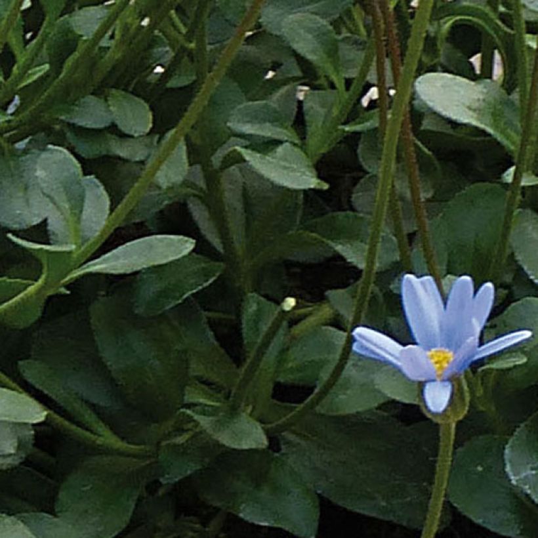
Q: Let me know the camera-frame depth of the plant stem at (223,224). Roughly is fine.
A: Around 41 cm.
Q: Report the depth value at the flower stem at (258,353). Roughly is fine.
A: Around 36 cm.
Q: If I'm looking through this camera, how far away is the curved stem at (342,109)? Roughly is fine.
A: Around 39 cm.
